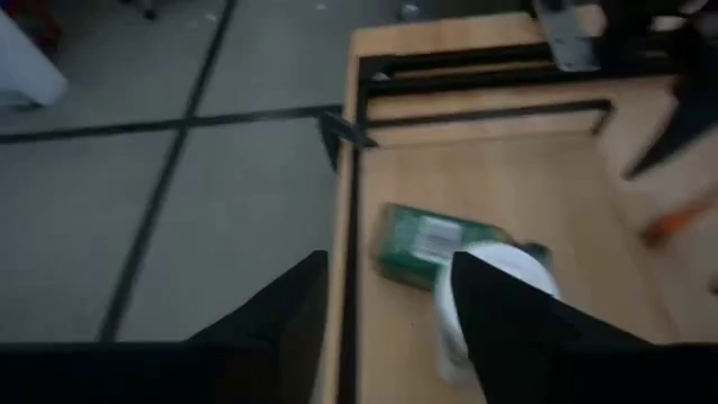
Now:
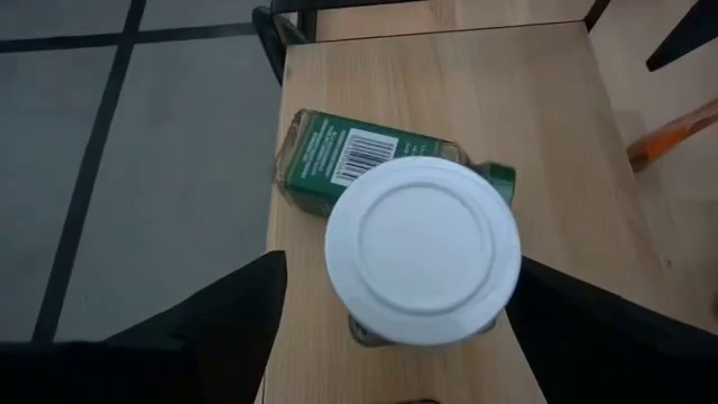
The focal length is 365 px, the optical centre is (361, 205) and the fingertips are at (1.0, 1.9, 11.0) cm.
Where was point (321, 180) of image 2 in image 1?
[405, 254]
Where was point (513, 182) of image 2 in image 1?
[549, 257]
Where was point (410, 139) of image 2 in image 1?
[470, 226]
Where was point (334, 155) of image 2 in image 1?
[415, 237]
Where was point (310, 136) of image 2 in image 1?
[394, 223]
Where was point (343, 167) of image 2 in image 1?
[422, 245]
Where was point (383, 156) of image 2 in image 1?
[450, 237]
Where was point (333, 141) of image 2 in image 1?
[413, 227]
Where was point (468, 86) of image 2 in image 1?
[505, 181]
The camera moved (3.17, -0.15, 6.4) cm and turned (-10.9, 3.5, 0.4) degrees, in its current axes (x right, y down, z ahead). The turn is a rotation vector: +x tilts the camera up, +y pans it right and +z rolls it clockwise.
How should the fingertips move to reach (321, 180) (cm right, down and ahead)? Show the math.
In image 1: (405, 254)
Lens distortion: small
Without the rotation = (405, 254) rotated by (10.9, -3.5, -0.4) degrees = (382, 184)
Shift in x = 382 - 321 = 61 px
Pixels from centre = 382 - 361 = 21 px
Depth = (focal length * move right - pixels from centre * move ahead) / shift = (365 * 3.17 - 21 * 6.4) / 61 = (1157.05 - 134.4) / 61 = 1022.65 / 61 = 16.8 cm
Right of the camera = (x - centre x) * depth / focal length = (321 - 361) * 16.8 / 365 = -1.8 cm
Down from the camera = (y - centre y) * depth / focal length = (180 - 205) * 16.8 / 365 = -1.2 cm
Offset = (right, down, depth) - fingertips = (-1.8, -1.2, 16.8) - (1.0, 1.9, 11.0) = (-2.8, -3.1, 5.8) cm
Between the fingers? no
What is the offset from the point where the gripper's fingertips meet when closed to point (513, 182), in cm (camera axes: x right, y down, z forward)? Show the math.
In image 1: (549, 257)
Lens distortion: small
Without the rotation = (549, 257) rotated by (10.9, -3.5, -0.4) degrees = (520, 186)
Shift in x = 520 - 513 = 7 px, too small to triangulate
Estimated depth ~ 15.6 cm
Right of the camera = (x - centre x) * depth / focal length = (513 - 361) * 15.6 / 365 = 6.5 cm
Down from the camera = (y - centre y) * depth / focal length = (182 - 205) * 15.6 / 365 = -1.0 cm
Offset = (right, down, depth) - fingertips = (6.5, -1.0, 15.6) - (1.0, 1.9, 11.0) = (5.5, -2.9, 4.6) cm
Between the fingers? no
